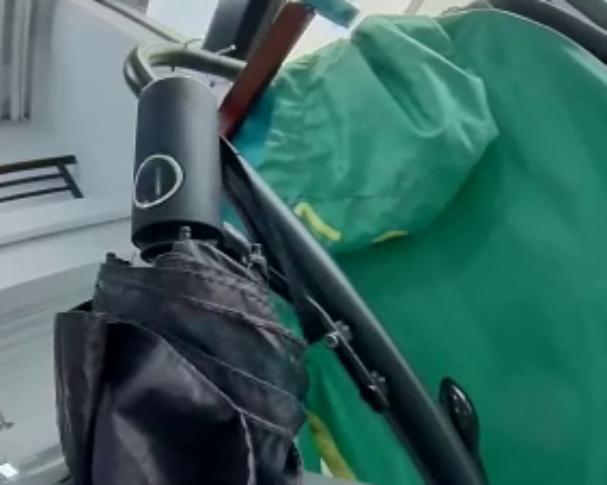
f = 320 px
Q1. At which pixel can you see a small knob, and how far away, in meters?
A1. [459, 410], 0.173 m

